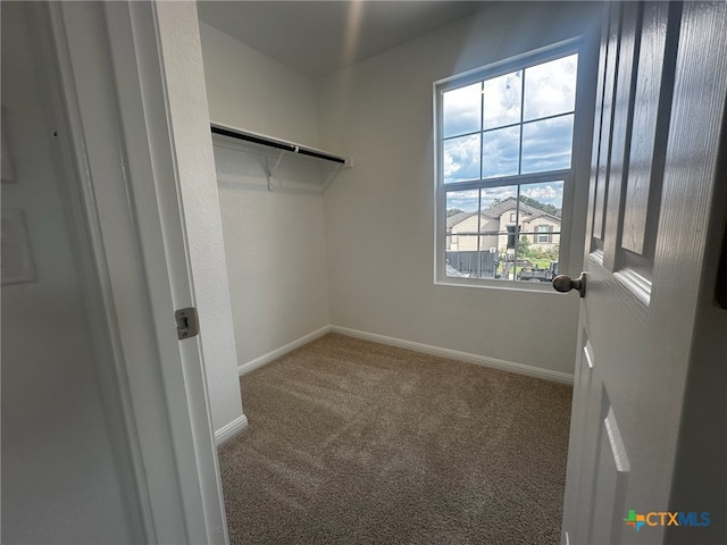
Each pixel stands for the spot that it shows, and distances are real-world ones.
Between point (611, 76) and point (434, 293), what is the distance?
2.10 metres

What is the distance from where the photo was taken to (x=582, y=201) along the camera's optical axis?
1.93 metres

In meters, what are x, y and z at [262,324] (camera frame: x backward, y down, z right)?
(-2.65, 0.47, -0.91)

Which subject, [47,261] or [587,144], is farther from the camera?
[587,144]

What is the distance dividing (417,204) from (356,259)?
860mm

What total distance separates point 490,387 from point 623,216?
1.97 m

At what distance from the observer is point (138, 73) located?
51 centimetres

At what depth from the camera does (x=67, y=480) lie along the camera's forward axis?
1.64ft

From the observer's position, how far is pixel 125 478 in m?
0.55

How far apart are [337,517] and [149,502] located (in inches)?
36.6

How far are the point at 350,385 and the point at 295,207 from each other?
5.69 ft

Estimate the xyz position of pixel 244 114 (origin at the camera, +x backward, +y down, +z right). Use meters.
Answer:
(-2.40, -1.31, -0.98)

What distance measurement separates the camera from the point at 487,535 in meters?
1.14

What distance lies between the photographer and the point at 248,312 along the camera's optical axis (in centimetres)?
252

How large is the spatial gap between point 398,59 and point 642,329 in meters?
2.79

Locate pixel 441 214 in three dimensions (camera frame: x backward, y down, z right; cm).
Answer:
(-254, -51, 68)

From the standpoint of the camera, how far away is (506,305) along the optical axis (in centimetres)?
231

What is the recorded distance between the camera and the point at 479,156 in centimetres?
232

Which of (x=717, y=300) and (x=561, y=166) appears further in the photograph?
(x=561, y=166)

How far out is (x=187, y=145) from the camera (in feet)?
4.45

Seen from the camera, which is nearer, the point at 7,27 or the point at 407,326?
the point at 7,27

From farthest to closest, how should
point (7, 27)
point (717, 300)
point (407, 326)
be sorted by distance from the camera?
point (407, 326), point (7, 27), point (717, 300)

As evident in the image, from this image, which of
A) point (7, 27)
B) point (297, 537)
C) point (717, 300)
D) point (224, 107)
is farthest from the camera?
point (224, 107)
